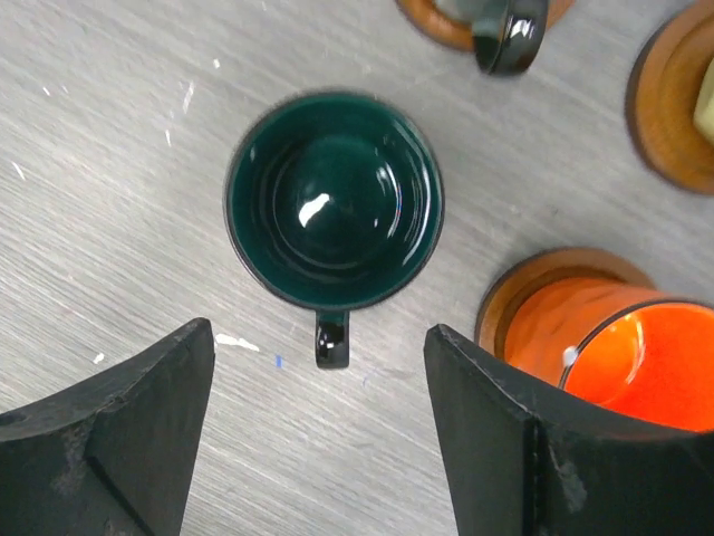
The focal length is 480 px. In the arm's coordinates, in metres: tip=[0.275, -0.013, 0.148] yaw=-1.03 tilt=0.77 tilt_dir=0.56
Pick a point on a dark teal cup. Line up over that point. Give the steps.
Dark teal cup: pixel (325, 265)
Going straight down, the gripper lands at: (321, 308)
Error right in the image ≈ 0.002 m
Error up in the image ≈ 0.014 m
Image right, in the arm's axes = (cos(yaw), sin(yaw)) = (cos(-1.03), sin(-1.03)) = (0.515, -0.857)
Image up, in the arm's axes = (-sin(yaw), cos(yaw)) = (0.857, 0.515)
Move = error right · image right + error up · image up = 0.002 · (0.515, -0.857) + 0.014 · (0.857, 0.515) = (0.013, 0.005) m
Goal = tip + move = (0.275, -0.013) + (0.013, 0.005) = (0.288, -0.008) m
Distance to move = √(0.013² + 0.005²) = 0.014 m
Lined up before moving (within 0.02 m)? 0.014 < 0.02, so yes
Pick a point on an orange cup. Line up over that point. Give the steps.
Orange cup: pixel (644, 352)
Going straight down, the gripper lands at: (321, 308)
Error right in the image ≈ 0.180 m
Error up in the image ≈ -0.040 m
Image right, in the arm's axes = (cos(yaw), sin(yaw)) = (cos(-1.03), sin(-1.03)) = (0.515, -0.857)
Image up, in the arm's axes = (-sin(yaw), cos(yaw)) = (0.857, 0.515)
Move = error right · image right + error up · image up = 0.180 · (0.515, -0.857) + (-0.040) · (0.857, 0.515) = (0.058, -0.175) m
Goal = tip + move = (0.275, -0.013) + (0.058, -0.175) = (0.333, -0.188) m
Distance to move = √(0.058² + (-0.175)²) = 0.184 m
Lined up before moving (within 0.02 m)? 0.184 ≥ 0.02, so no
